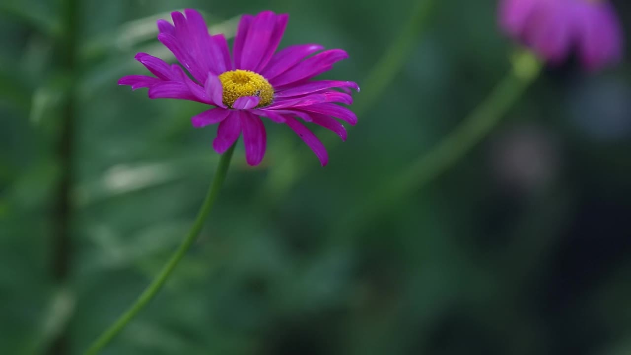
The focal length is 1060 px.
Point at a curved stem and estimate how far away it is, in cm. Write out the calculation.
Location: (171, 262)
Edges: (92, 354), (236, 144)
Apparent size = √((236 - 92)² + (354 - 144)²) = 255 px
Real size ≈ 6.4 cm
Depth = focal length · real size / apparent size = 1060 · 6.4 / 255 = 26.6 cm
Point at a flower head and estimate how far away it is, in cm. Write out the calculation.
Location: (247, 81)
Edges: (139, 53), (355, 116)
Apparent size = √((355 - 139)² + (116 - 53)²) = 225 px
Real size ≈ 6.2 cm
Depth = focal length · real size / apparent size = 1060 · 6.2 / 225 = 29.2 cm
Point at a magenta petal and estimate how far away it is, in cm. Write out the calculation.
Location: (314, 88)
Edges: (274, 94), (356, 83)
Apparent size = √((356 - 274)² + (94 - 83)²) = 83 px
Real size ≈ 2.3 cm
Depth = focal length · real size / apparent size = 1060 · 2.3 / 83 = 29.4 cm
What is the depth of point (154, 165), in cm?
41.8
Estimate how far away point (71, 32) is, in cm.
36.5
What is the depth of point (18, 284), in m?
0.414
